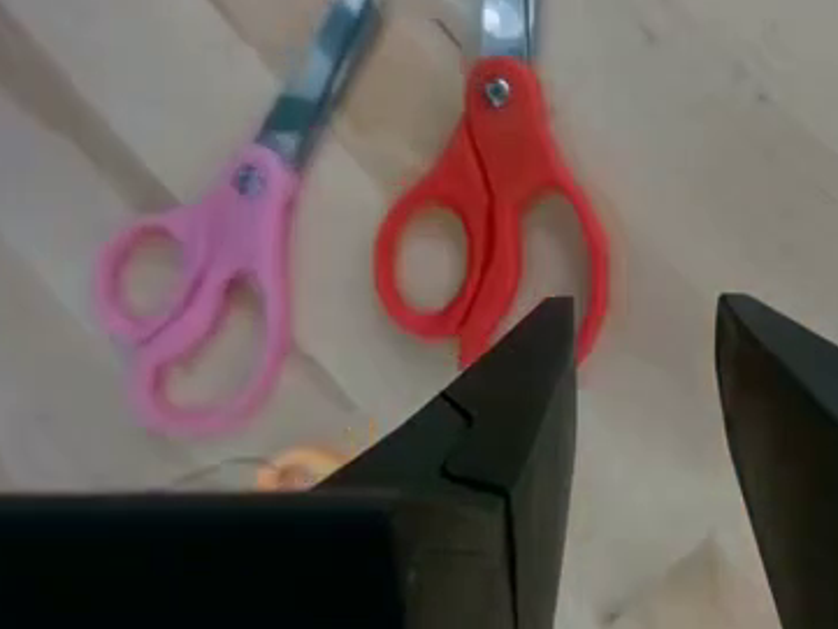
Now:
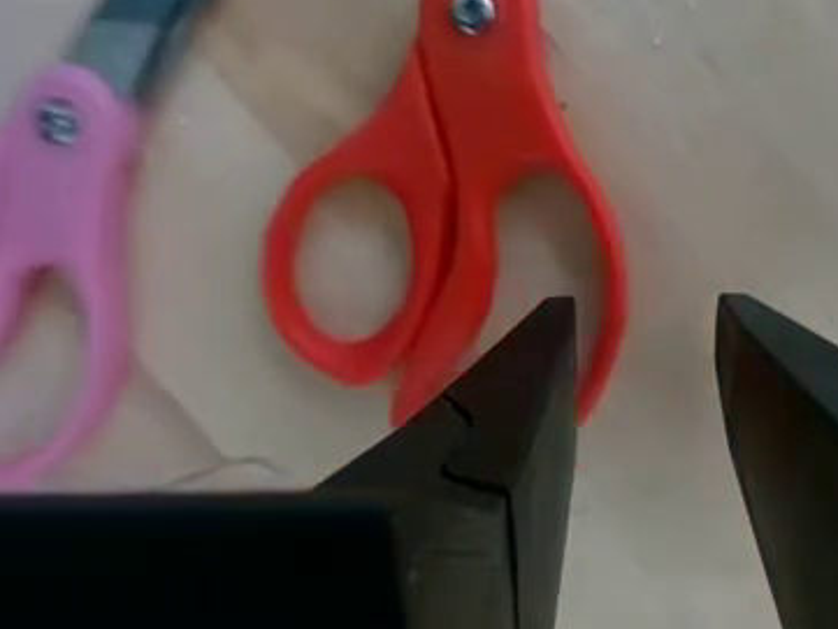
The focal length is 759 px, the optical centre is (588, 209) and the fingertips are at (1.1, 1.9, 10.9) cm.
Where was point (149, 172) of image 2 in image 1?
[302, 211]
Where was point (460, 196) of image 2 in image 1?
[496, 213]
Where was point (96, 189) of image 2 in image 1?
[270, 224]
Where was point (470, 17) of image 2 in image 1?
[496, 96]
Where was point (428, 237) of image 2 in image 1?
[477, 241]
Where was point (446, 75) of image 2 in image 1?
[483, 134]
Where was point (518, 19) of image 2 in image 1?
[527, 95]
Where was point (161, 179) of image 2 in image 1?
[310, 214]
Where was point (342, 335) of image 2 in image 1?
[425, 309]
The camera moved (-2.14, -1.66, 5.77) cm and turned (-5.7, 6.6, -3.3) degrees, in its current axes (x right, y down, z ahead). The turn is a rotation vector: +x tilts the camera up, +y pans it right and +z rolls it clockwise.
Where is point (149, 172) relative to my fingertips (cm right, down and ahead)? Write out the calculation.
In image 1: (302, 211)
Lens distortion: small
Without the rotation = (302, 211) rotated by (5.7, -6.6, 3.3) degrees = (198, 113)
Parallax in y = 113 − 172 = -59 px
Pixels from centre = 113 − 209 = -96 px
Depth = (focal length × move down − pixels from centre × move ahead) / parallax = (759 × (-1.66) − (-96) × 5.77) / (-59) = (-1259.94 − (-553.92)) / (-59) = -706.02 / (-59) = 12.0 cm
Right of the camera = (x − centre x) × depth / focal length = (149 − 588) × 12.0 / 759 = -6.9 cm
Down from the camera = (y − centre y) × depth / focal length = (172 − 209) × 12.0 / 759 = -0.6 cm
Offset = (right, down, depth) − fingertips = (-6.9, -0.6, 12.0) − (1.1, 1.9, 10.9) = (-8.0, -2.5, 1.1) cm
Is that point where the fingertips would close? no
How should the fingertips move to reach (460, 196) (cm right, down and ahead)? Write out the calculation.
In image 1: (496, 213)
Lens distortion: small
Without the rotation = (496, 213) rotated by (5.7, -6.6, 3.3) degrees = (407, 128)
Parallax in y = 128 − 196 = -68 px
Pixels from centre = 128 − 209 = -81 px
Depth = (focal length × move down − pixels from centre × move ahead) / parallax = (759 × (-1.66) − (-81) × 5.77) / (-68) = (-1259.94 − (-467.37)) / (-68) = -792.57 / (-68) = 11.7 cm
Right of the camera = (x − centre x) × depth / focal length = (460 − 588) × 11.7 / 759 = -2.0 cm
Down from the camera = (y − centre y) × depth / focal length = (196 − 209) × 11.7 / 759 = -0.2 cm
Offset = (right, down, depth) − fingertips = (-2.0, -0.2, 11.7) − (1.1, 1.9, 10.9) = (-3.1, -2.1, 0.8) cm
Is that point where the fingertips would close? maybe
